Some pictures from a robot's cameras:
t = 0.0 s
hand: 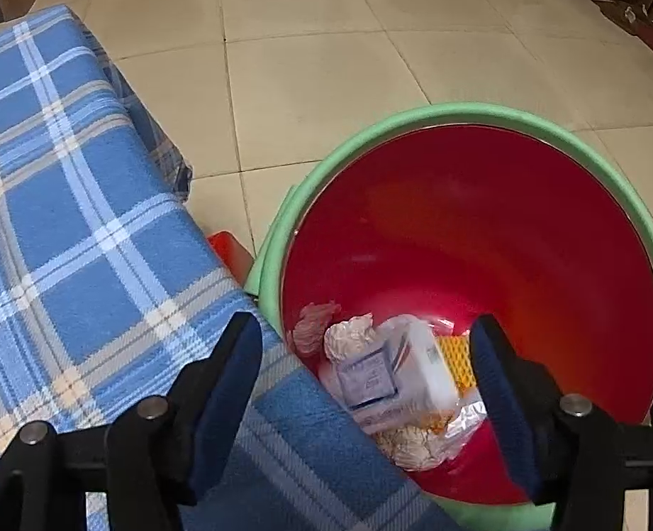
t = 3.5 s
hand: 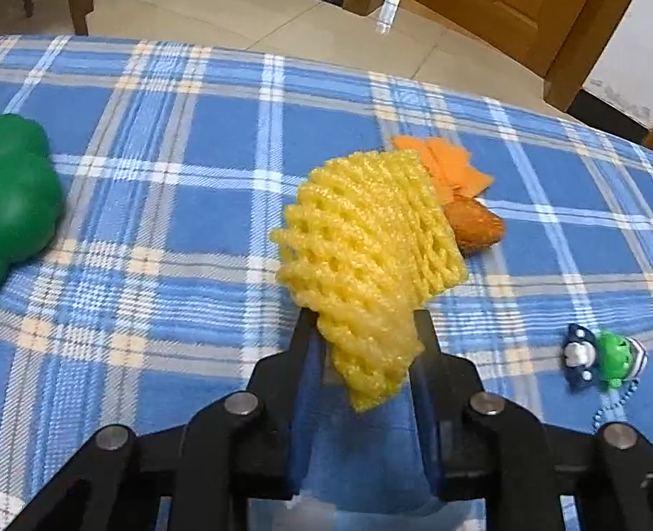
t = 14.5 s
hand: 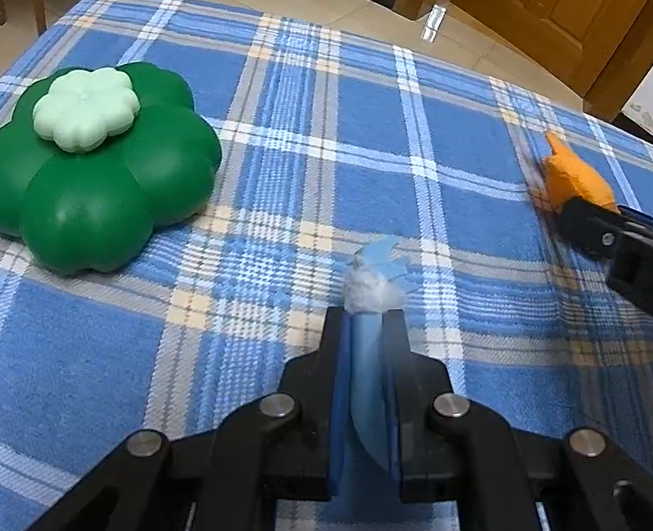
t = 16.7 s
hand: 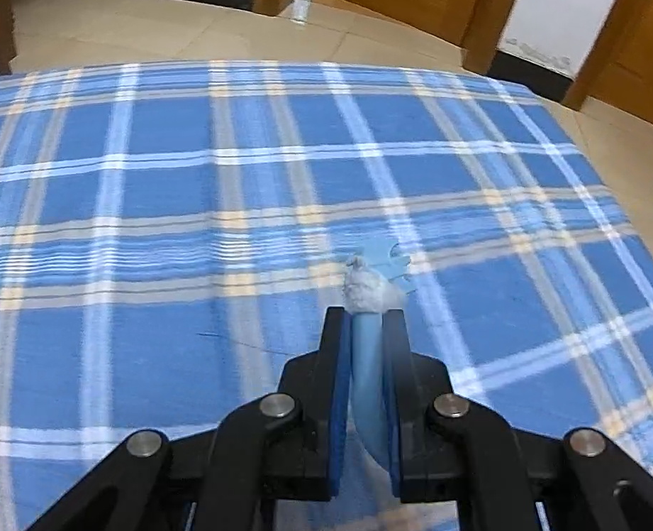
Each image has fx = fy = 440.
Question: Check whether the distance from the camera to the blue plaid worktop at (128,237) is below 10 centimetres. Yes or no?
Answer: No

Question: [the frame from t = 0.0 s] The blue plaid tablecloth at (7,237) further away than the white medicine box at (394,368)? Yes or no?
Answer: No

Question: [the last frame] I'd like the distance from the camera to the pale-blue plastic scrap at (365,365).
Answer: 11.3 centimetres

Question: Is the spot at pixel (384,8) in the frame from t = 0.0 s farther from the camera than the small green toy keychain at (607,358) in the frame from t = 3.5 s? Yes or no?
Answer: Yes

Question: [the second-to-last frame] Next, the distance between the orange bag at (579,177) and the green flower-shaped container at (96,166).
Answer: 19.8 centimetres

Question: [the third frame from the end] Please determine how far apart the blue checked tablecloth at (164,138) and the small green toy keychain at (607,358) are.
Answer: 22.9 centimetres

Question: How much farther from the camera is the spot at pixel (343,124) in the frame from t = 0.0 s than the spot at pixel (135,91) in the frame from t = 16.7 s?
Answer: 73.1 centimetres

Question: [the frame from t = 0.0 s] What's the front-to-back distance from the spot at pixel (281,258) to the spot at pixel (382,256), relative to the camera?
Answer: 14.6 centimetres

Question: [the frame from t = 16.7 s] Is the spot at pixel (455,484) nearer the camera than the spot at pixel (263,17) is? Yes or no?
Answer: Yes

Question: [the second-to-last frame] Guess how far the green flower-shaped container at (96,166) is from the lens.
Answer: 12.2 centimetres

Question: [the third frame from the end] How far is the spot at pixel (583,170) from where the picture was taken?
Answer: 25.8 centimetres

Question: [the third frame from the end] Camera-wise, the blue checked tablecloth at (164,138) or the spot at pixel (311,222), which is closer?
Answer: The spot at pixel (311,222)

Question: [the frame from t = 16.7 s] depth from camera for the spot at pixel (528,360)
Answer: 18.8 centimetres

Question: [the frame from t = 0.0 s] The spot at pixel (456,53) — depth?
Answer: 118.6 centimetres

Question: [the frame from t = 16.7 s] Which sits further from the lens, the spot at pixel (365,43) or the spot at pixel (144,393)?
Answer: The spot at pixel (365,43)

